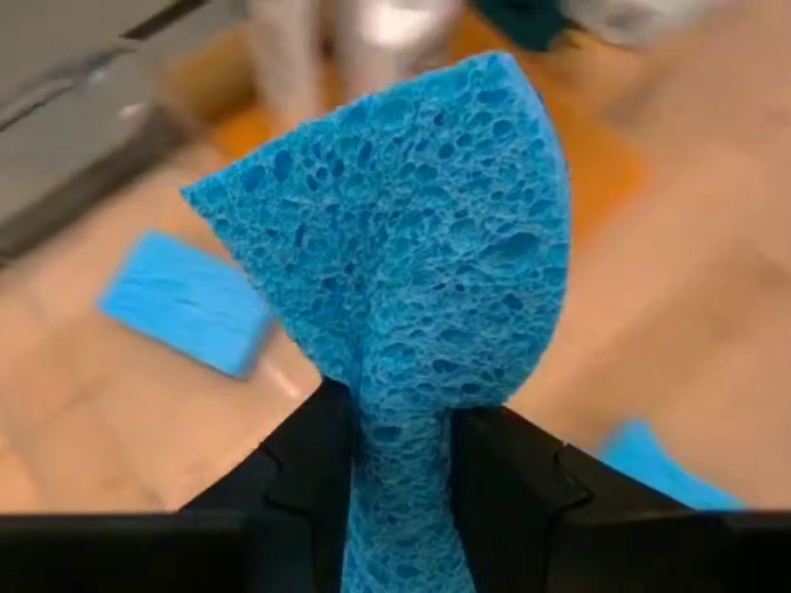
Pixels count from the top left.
Q1. teleop here, will the bright blue sponge @ (180, 295) fit between the pads at 10cm open?
A1. Yes.

